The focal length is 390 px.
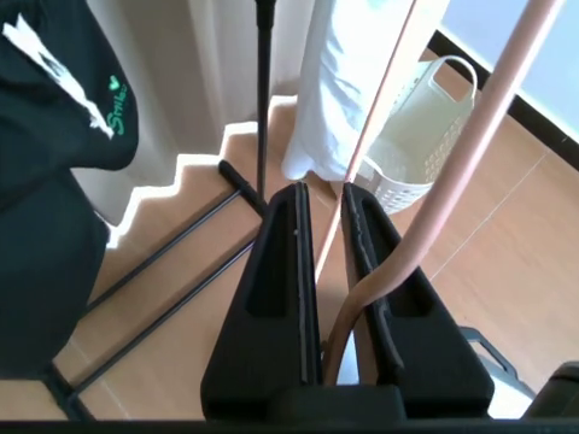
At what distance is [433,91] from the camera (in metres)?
1.149

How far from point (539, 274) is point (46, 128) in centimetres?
140.2

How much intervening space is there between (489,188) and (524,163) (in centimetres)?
19.0

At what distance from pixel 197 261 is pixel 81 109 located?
84.8 centimetres

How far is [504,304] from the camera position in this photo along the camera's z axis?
1.213 metres

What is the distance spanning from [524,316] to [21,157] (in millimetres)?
1347

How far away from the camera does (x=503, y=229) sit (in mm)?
1314

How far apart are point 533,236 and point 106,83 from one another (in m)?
1.347

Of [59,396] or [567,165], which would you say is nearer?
[59,396]

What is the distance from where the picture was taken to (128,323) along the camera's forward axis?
111.9cm

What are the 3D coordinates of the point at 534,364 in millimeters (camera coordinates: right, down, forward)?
(731, 440, 1141)

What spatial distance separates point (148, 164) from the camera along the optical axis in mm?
1155

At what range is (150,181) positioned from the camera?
1225mm

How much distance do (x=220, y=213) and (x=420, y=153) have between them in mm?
696

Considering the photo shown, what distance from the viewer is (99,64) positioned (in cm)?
55.9

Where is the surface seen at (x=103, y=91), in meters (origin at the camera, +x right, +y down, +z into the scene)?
(-0.273, -0.186, 0.574)

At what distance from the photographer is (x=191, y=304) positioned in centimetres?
115.6

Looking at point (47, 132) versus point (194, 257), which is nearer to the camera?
point (47, 132)

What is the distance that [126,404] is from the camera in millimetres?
1042

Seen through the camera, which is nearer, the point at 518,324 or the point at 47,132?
the point at 47,132

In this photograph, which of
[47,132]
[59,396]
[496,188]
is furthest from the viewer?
[496,188]

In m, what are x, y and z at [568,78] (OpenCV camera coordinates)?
(0.900, -0.445, 1.232)

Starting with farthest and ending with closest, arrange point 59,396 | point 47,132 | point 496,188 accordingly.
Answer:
point 496,188, point 59,396, point 47,132
